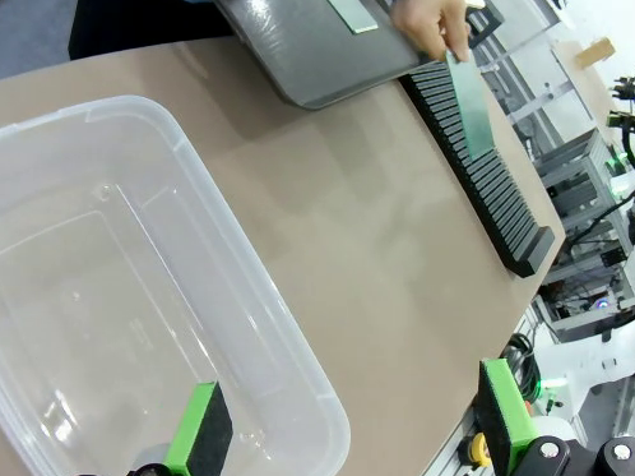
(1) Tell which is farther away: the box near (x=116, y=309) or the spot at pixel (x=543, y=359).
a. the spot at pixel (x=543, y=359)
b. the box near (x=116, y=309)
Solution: a
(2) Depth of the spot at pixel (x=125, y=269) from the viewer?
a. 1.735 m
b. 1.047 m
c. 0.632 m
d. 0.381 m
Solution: d
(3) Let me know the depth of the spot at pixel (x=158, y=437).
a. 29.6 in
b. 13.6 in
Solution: b
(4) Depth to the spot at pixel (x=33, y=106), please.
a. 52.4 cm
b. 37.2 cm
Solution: b
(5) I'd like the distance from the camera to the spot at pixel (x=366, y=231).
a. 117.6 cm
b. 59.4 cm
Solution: b
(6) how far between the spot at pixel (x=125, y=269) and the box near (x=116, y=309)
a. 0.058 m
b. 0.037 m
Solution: b
